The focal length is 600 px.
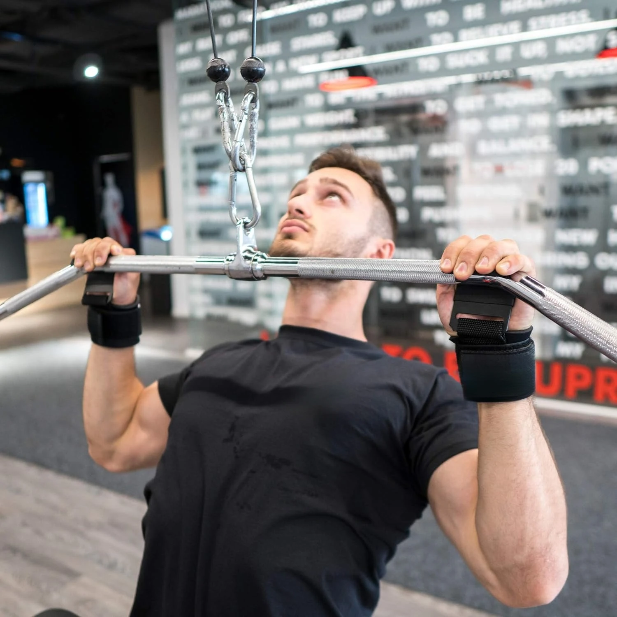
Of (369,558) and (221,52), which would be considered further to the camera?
(221,52)

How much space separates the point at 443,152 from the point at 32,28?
16.1 feet

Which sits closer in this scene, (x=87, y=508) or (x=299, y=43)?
(x=87, y=508)

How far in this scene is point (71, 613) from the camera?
39.8 inches

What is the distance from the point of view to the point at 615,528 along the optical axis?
2344 mm

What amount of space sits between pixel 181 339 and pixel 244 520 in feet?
15.8

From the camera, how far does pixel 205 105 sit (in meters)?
4.77

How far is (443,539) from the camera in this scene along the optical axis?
2328mm

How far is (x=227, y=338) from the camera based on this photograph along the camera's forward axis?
4984mm

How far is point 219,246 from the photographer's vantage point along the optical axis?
497cm

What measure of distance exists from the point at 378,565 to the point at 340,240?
2.23ft

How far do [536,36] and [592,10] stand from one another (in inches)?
11.3

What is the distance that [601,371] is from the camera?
137 inches

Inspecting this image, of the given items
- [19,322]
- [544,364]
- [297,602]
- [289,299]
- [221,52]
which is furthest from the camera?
[19,322]

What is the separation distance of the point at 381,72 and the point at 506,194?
1.11 metres

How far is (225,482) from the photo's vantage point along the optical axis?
1031 millimetres

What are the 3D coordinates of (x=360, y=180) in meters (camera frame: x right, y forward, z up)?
(0.13, 1.47, 0.31)

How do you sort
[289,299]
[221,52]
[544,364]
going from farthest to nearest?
[221,52], [544,364], [289,299]

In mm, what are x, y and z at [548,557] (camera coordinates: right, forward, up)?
(319, 803, -331)

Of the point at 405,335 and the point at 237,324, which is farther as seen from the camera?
the point at 237,324

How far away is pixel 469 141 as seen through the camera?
141 inches

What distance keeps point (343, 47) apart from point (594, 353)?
240 cm

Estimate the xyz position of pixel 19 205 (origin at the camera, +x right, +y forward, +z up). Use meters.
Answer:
(-4.77, 9.97, 1.71)
